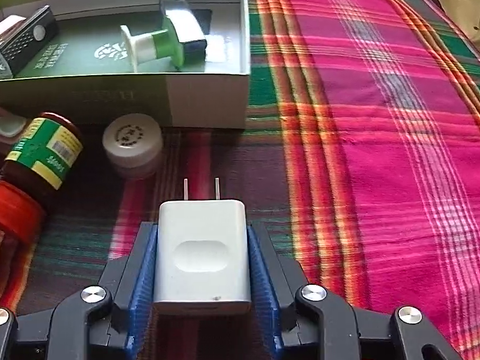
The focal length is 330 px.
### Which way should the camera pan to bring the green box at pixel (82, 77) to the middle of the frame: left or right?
Left.

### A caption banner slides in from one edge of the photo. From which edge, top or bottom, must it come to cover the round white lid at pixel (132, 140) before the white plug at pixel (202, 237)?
Top.

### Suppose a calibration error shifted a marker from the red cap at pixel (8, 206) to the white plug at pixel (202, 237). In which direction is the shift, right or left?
Right.

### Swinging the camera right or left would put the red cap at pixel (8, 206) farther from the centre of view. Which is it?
Right.

